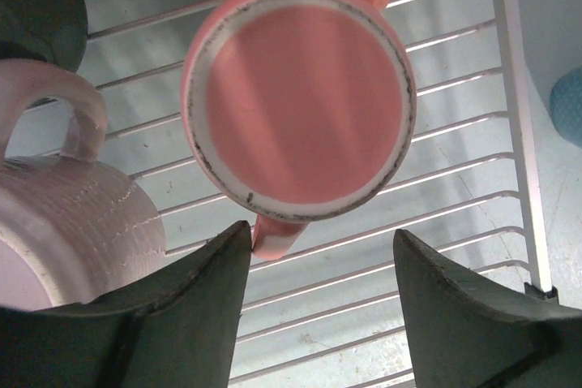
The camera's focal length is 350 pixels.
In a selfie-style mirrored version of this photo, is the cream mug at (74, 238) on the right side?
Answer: yes
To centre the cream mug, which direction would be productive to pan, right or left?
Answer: left
